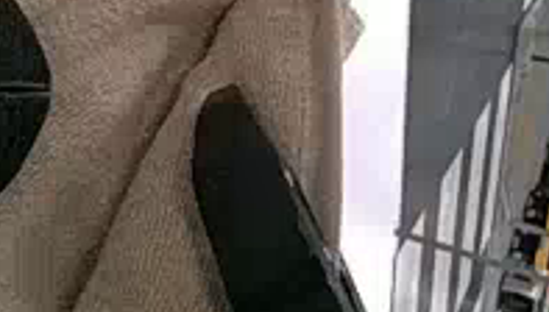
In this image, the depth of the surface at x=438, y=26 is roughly 11.1ft.
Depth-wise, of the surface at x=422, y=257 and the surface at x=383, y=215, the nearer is the surface at x=383, y=215.
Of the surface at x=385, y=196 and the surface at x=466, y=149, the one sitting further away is the surface at x=466, y=149.
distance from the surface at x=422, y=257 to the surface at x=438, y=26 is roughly 5.3ft
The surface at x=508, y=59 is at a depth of 17.3ft.
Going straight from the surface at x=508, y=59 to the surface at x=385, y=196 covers 17.0ft.
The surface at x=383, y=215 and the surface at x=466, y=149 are 14.1ft apart.
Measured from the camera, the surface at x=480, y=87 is 15.0ft away.
